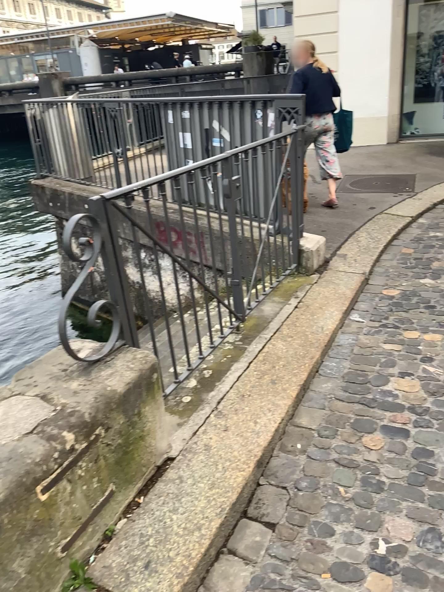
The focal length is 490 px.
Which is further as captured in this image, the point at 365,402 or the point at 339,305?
the point at 339,305

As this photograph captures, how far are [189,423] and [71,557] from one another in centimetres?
77

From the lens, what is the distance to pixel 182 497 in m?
1.80

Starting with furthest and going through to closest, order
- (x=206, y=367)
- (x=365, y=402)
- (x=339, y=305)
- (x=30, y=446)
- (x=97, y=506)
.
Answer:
(x=339, y=305) > (x=206, y=367) > (x=365, y=402) > (x=97, y=506) > (x=30, y=446)

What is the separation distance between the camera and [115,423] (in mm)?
1644

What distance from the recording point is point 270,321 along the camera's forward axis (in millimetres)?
2938

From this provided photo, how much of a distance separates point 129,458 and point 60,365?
42 cm

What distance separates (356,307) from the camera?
317cm

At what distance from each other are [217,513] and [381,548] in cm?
55

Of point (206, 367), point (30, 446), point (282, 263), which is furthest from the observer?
point (282, 263)

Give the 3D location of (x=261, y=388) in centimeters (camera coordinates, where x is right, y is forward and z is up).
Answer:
(19, 238, -48)

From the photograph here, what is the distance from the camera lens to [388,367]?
2.54 m

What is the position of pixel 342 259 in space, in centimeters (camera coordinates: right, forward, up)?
(95, 385, 24)

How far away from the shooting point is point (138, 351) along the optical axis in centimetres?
191

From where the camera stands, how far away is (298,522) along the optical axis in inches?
68.6

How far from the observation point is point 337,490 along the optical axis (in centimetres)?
185

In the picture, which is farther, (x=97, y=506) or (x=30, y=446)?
(x=97, y=506)

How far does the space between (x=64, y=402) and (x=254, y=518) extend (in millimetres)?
793

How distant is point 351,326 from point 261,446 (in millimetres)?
1200

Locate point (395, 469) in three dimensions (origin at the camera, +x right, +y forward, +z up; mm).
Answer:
(676, 1911, -697)

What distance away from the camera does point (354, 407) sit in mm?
2275

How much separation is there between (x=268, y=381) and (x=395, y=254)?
2.04 m
